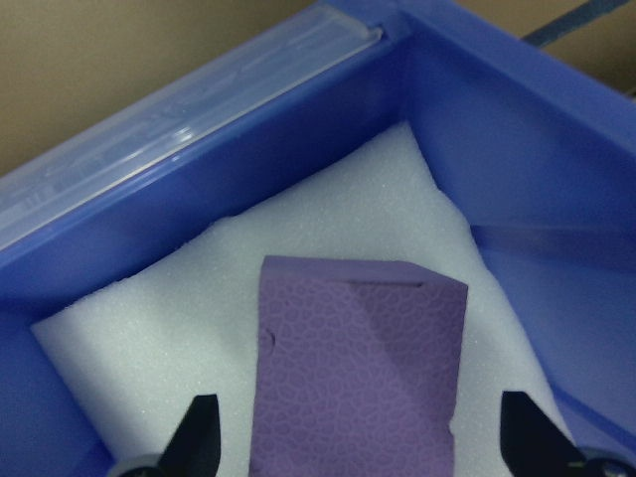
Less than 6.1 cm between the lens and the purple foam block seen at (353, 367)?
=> No
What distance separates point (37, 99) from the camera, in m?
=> 0.203 m
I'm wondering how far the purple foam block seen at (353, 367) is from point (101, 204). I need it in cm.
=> 9.2 cm
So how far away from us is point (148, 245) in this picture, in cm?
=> 17.6 cm
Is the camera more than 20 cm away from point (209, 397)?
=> No
